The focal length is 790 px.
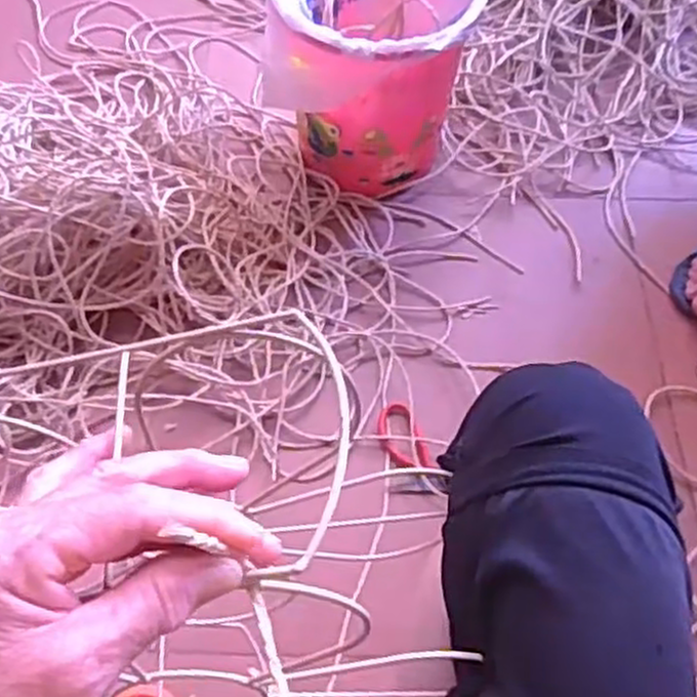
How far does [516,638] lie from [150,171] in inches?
25.70

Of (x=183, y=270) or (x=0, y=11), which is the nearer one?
(x=183, y=270)

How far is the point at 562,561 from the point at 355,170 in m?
0.707

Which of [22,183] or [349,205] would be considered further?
[349,205]

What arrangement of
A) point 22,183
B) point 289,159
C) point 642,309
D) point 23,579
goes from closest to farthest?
point 23,579, point 22,183, point 642,309, point 289,159

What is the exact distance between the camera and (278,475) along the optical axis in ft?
2.786

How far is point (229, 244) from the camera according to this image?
0.984 meters

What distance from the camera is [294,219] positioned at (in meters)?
1.012

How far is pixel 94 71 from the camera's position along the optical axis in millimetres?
1140

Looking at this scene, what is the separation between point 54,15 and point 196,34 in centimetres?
23.5

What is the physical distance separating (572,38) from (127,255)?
720 millimetres

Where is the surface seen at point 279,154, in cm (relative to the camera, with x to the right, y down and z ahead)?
(-9.6, -26.9, 108.3)

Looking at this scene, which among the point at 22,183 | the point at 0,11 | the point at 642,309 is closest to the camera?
the point at 22,183

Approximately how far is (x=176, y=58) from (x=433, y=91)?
1.480 ft

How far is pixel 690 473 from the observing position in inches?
34.80

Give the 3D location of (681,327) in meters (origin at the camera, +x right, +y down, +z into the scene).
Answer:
(0.396, -0.026, 0.964)

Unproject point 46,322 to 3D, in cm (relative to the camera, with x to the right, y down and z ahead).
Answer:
(-34.1, -3.0, 88.1)

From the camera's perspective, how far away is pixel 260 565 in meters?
0.280

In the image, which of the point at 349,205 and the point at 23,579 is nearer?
the point at 23,579

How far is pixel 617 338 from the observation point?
3.143 ft

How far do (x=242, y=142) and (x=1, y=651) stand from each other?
36.57 inches

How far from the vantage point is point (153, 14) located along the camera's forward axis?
1224 millimetres

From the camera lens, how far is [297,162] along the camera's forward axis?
3.544 ft
